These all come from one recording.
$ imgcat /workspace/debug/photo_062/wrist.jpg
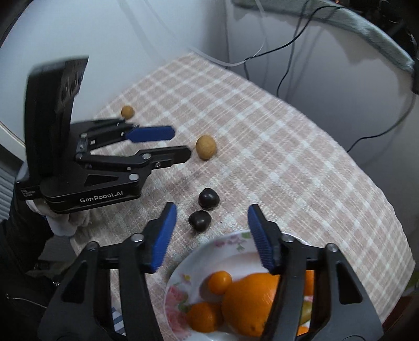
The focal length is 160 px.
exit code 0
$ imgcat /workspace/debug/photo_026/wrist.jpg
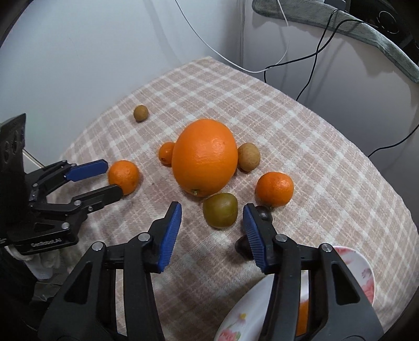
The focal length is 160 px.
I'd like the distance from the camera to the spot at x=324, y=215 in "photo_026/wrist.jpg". Looking through the camera, the spot at x=324, y=215 in "photo_026/wrist.jpg" is about 14.4 cm away.
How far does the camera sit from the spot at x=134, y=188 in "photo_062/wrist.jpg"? By my estimate, the spot at x=134, y=188 in "photo_062/wrist.jpg" is 10.3 cm from the camera.
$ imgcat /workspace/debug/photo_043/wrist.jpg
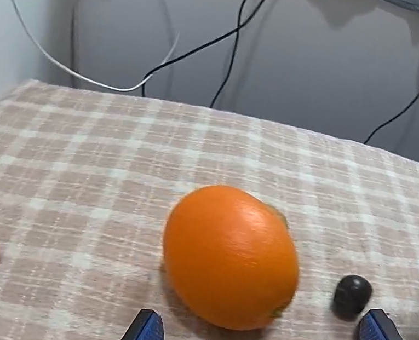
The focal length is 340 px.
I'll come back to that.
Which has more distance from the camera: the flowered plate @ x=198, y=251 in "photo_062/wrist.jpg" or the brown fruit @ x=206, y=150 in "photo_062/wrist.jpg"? When the brown fruit @ x=206, y=150 in "photo_062/wrist.jpg" and the flowered plate @ x=198, y=251 in "photo_062/wrist.jpg" are compared by camera distance, the farther is the brown fruit.
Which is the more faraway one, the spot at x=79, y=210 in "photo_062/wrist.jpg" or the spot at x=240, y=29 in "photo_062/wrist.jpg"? Between the spot at x=79, y=210 in "photo_062/wrist.jpg" and the spot at x=240, y=29 in "photo_062/wrist.jpg", the object deeper in the scene is the spot at x=240, y=29 in "photo_062/wrist.jpg".
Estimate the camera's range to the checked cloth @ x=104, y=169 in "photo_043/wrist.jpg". By my estimate, the checked cloth @ x=104, y=169 in "photo_043/wrist.jpg" is 24.3 cm from the camera.
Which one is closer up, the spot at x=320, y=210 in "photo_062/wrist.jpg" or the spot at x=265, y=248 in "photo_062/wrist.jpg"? Weighing the spot at x=320, y=210 in "photo_062/wrist.jpg" against the spot at x=265, y=248 in "photo_062/wrist.jpg" for camera distance, the nearer is the spot at x=265, y=248 in "photo_062/wrist.jpg".
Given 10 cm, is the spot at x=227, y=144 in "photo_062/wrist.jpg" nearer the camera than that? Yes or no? No
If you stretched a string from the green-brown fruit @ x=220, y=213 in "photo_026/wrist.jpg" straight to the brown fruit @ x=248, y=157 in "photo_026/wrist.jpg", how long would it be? As the crow flies, the green-brown fruit @ x=220, y=213 in "photo_026/wrist.jpg" to the brown fruit @ x=248, y=157 in "photo_026/wrist.jpg" is 6.5 cm.
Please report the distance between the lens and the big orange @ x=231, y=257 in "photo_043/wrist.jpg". The z-distance from the camera to the big orange @ x=231, y=257 in "photo_043/wrist.jpg" is 13.9 cm.
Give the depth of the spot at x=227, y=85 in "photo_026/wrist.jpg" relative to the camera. The range from the camera to the spot at x=227, y=85 in "photo_026/wrist.jpg" is 26.2 cm.
